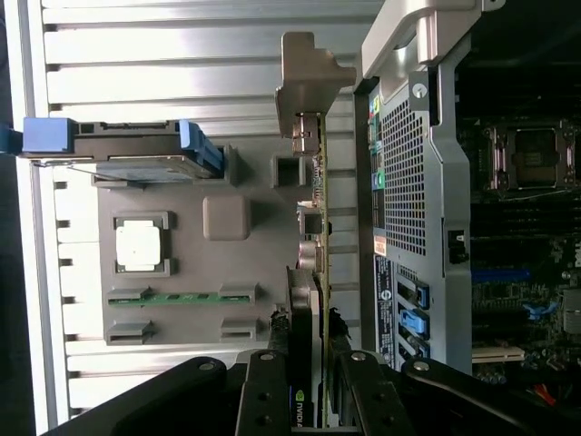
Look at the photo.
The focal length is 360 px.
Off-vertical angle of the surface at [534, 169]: 89°
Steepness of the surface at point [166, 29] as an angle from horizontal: 0°
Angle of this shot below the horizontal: 88°
